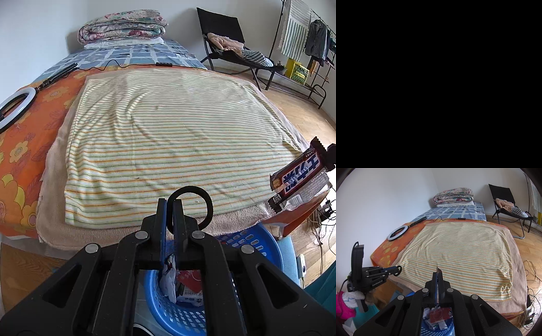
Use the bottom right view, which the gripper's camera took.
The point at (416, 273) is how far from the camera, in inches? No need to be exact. 12 inches
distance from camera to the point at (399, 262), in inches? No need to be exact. 14 inches
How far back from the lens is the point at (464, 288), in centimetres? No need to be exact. 23 centimetres
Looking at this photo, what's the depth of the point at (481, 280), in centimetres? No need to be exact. 23 centimetres
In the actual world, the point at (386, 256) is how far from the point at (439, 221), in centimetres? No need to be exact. 53 centimetres
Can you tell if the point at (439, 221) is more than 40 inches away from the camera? no
